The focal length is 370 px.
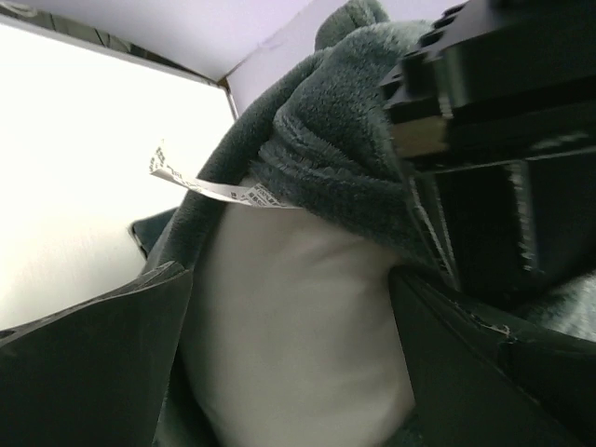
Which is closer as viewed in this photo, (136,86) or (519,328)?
(519,328)

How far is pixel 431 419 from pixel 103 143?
62.1cm

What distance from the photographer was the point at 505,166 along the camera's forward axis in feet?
0.245

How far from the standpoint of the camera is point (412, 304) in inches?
4.72

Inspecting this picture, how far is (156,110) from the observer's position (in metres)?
0.680

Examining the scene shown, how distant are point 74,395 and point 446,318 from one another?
8.5 centimetres

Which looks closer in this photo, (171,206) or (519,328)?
(519,328)

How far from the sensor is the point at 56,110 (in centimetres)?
53.6

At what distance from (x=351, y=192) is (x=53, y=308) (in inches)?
19.30

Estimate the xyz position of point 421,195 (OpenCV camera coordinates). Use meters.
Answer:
(0.030, -0.008, 0.086)

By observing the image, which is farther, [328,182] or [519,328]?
[328,182]

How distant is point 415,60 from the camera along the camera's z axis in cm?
7.3

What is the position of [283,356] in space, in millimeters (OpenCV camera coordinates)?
(-6, 54, 155)

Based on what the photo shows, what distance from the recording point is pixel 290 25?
772 mm

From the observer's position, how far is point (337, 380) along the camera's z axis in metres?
0.144

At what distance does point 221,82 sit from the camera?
0.909m

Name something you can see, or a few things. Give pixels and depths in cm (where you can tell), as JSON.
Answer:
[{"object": "white pillow", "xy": [298, 335], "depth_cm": 15.3}, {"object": "white care label", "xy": [214, 189]}]

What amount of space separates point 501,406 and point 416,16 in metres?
0.701
